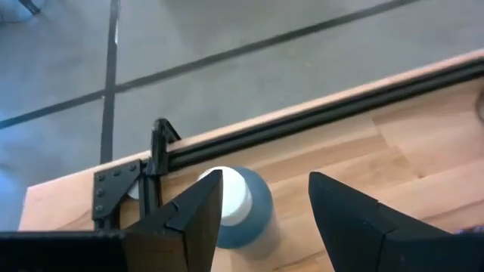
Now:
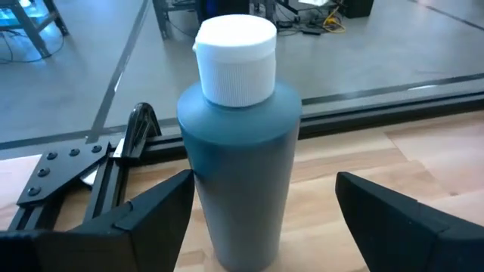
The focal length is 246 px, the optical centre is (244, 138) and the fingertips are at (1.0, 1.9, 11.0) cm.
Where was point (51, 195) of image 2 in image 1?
[112, 210]
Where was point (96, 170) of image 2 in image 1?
[137, 185]
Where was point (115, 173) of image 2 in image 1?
[152, 186]
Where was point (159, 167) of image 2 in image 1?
[183, 172]
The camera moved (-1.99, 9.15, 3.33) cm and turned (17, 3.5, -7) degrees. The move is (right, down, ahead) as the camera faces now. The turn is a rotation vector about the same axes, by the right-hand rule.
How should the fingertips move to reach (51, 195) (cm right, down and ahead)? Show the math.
Match in image 1: (112, 210)
Lens distortion: small
Corrected for the turn = (112, 210) rotated by (-17, -3.5, 7) degrees = (57, 282)
Parallax in y = 282 - 195 = 87 px
Pixels from centre = 282 - 138 = 144 px
Depth = (focal length * move down - pixels from centre * move ahead) / parallax = (246 * 9.15 - 144 * 3.33) / 87 = (2250.9 - 479.52) / 87 = 1771.38 / 87 = 20.4 cm
Right of the camera ~ -16.3 cm
Down from the camera ~ 4.8 cm
From the fingertips = (right, down, depth) - fingertips = (-16.3, 4.8, 20.4) - (1.0, 1.9, 11.0) = (-17.3, 2.9, 9.4) cm
Between the fingers? no
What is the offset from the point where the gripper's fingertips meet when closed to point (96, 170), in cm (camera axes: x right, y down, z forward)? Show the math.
Match in image 1: (137, 185)
Lens distortion: small
Corrected for the turn = (137, 185) rotated by (-17, -3.5, 7) degrees = (96, 253)
Parallax in y = 253 - 170 = 83 px
Pixels from centre = 253 - 138 = 115 px
Depth = (focal length * move down - pixels from centre * move ahead) / parallax = (246 * 9.15 - 115 * 3.33) / 83 = (2250.9 - 382.95) / 83 = 1867.95 / 83 = 22.5 cm
Right of the camera ~ -13.7 cm
Down from the camera ~ 3.0 cm
From the fingertips = (right, down, depth) - fingertips = (-13.7, 3.0, 22.5) - (1.0, 1.9, 11.0) = (-14.7, 1.1, 11.5) cm
Between the fingers? no
